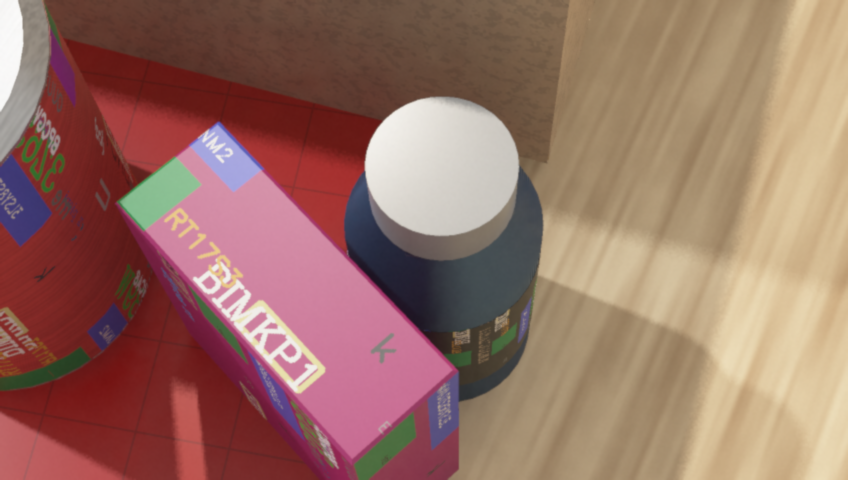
Q: what depth is the box near (295, 319) at
Answer in m. Roughly is fine.
A: From the viewpoint of this photo, the box near (295, 319) is 0.27 m away.
Q: For this image, determine the depth of the bottle near (451, 234). Answer in m. Roughly is fine.
A: By my estimate, the bottle near (451, 234) is 0.27 m from the camera.
Q: Estimate the distance that separates the box near (295, 319) and the bottle near (451, 234). Answer in m. Roughly is fine.
A: Measured in 3D, the distance from the box near (295, 319) to the bottle near (451, 234) is 0.03 m.
